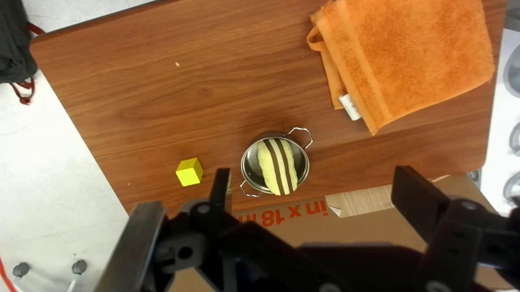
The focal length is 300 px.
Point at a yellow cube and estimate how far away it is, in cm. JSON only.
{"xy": [189, 172], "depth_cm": 45.3}
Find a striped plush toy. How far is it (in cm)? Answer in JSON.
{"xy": [278, 167], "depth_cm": 40.7}
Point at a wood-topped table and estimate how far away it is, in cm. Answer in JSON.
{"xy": [195, 101], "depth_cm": 42.5}
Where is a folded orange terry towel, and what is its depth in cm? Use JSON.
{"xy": [410, 52], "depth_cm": 35.8}
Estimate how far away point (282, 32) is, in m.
0.369
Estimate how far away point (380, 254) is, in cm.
9.2
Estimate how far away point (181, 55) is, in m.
0.386
